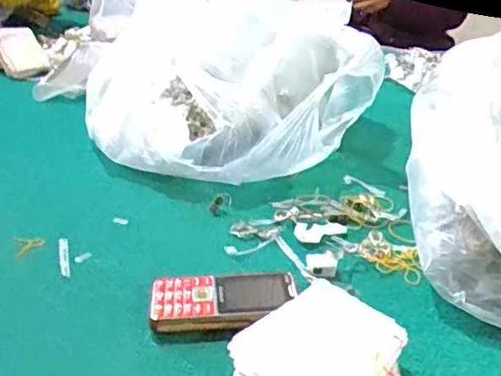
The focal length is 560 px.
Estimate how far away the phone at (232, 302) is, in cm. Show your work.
Opposite edges: (150, 302), (297, 294)
True size across the view ≈ 12.6 cm
Apparent size = √((297 − 150)² + (302 − 294)²) = 147 px
Depth = focal length × true size ÷ apparent size = 560 × 12.6 ÷ 147 = 48.0 cm
